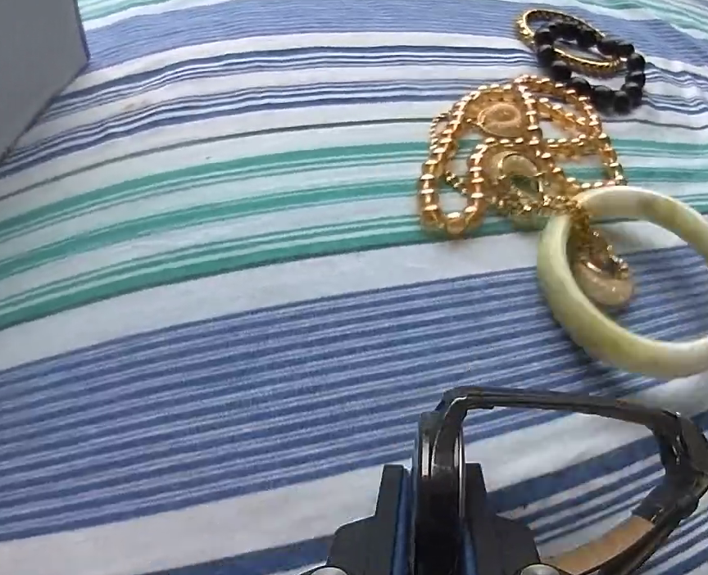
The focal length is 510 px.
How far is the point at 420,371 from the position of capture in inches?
5.54

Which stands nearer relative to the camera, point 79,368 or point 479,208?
point 79,368

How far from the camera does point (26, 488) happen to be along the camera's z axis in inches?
4.44

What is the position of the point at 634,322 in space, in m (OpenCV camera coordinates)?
(0.096, 0.010, 0.155)

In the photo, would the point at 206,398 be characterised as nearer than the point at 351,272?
Yes

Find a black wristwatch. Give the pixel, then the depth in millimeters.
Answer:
(440, 464), 90 millimeters

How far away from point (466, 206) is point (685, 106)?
0.191m

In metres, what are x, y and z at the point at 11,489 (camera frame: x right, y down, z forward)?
(-0.101, 0.052, 0.112)

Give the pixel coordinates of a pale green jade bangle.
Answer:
(644,293)

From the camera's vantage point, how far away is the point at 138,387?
0.433 ft

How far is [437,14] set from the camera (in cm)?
25.5

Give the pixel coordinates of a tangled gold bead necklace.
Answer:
(498, 160)

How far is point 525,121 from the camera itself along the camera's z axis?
19.1 cm

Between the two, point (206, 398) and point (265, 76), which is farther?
point (265, 76)

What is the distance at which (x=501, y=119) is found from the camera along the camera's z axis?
0.650 ft

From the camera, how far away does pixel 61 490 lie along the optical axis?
0.374 ft

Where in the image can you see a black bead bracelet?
(596,54)

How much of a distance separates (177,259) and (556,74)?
7.72 inches

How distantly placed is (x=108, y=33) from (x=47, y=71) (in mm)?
60

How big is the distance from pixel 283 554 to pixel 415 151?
0.146 m

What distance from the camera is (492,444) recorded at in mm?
130
